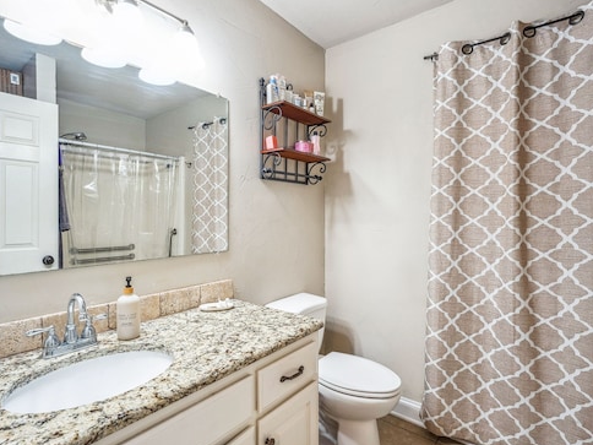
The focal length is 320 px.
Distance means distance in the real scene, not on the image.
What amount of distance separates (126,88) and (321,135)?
127 cm

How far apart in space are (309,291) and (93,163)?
4.86ft

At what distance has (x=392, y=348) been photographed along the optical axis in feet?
6.62

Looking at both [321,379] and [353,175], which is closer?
[321,379]

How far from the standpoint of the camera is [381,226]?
205 cm

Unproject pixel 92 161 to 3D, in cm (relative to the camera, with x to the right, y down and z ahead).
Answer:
(-73, -22, 111)

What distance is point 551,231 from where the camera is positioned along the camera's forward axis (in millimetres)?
1519

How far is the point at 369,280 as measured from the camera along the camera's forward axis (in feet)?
6.89

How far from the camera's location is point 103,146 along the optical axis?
3.76 ft

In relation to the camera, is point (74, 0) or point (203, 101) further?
point (203, 101)

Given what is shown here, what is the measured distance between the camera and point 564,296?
149cm

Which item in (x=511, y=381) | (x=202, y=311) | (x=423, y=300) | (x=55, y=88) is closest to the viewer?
(x=55, y=88)

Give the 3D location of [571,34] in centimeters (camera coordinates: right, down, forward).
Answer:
(121, -83, 147)

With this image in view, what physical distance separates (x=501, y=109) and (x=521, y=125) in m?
0.12

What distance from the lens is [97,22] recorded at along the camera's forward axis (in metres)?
1.12

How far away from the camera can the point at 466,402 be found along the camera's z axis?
5.62 ft

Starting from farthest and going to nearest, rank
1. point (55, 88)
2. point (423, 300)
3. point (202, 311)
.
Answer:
point (423, 300) → point (202, 311) → point (55, 88)

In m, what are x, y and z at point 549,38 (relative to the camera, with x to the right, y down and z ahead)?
(1.16, -0.84, 1.52)

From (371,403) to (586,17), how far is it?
1.93m

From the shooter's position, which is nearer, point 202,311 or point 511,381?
point 202,311

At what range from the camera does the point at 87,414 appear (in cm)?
64

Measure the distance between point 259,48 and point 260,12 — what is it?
0.66ft

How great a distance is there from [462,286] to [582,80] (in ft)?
3.48
